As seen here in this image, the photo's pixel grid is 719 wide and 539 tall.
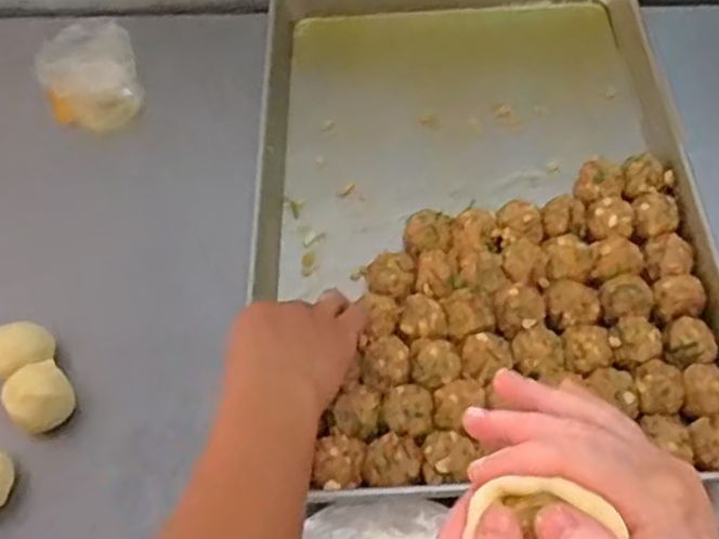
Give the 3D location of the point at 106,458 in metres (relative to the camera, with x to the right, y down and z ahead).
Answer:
(-0.226, 0.169, 0.723)

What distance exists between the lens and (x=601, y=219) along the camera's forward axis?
708 millimetres

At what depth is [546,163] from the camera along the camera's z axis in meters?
0.803

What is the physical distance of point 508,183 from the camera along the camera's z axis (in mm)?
796

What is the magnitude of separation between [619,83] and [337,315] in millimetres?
456

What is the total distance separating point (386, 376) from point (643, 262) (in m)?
0.255

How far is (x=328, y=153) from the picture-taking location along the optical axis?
2.710 ft

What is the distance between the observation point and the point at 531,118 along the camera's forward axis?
843mm

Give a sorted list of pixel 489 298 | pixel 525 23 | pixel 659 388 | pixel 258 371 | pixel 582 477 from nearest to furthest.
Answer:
pixel 582 477, pixel 258 371, pixel 659 388, pixel 489 298, pixel 525 23

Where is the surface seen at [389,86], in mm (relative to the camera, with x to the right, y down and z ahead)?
(34, -206, 881)

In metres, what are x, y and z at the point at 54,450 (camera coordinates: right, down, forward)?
(-0.269, 0.161, 0.718)

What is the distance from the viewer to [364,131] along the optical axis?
33.26 inches

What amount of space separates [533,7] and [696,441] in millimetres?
571

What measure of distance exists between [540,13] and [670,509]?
2.493 ft

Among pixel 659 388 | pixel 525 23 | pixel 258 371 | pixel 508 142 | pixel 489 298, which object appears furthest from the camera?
pixel 525 23

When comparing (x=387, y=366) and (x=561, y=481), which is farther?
(x=387, y=366)

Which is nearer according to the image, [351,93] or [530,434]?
[530,434]

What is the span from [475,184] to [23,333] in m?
0.447

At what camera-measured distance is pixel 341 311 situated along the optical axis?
605 mm

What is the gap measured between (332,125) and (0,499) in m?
0.471

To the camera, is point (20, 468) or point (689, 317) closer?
point (689, 317)

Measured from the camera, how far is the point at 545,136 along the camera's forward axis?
2.703 feet

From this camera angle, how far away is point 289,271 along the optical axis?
73.9 centimetres
